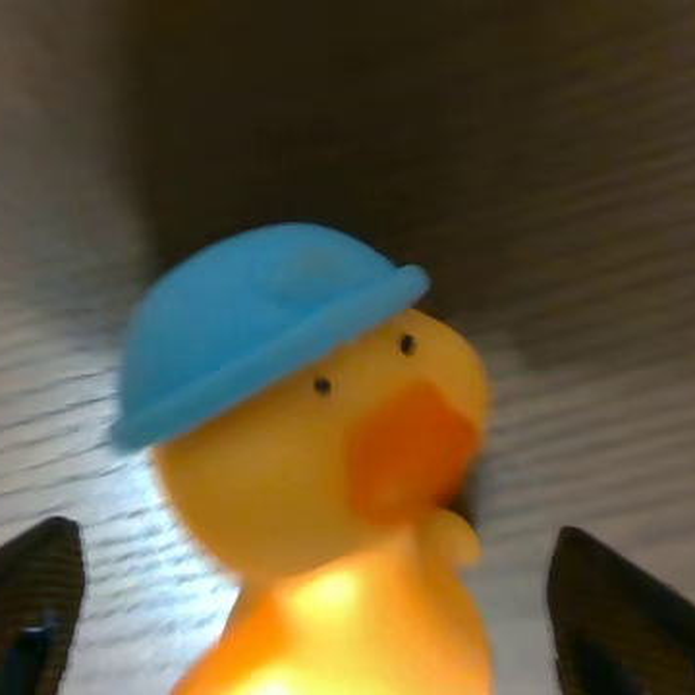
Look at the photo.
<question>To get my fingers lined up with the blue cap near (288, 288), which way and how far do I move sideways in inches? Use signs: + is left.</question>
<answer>0.1</answer>
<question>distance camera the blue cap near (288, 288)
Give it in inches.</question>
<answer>3.2</answer>
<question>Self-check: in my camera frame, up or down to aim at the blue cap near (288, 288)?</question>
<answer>up</answer>
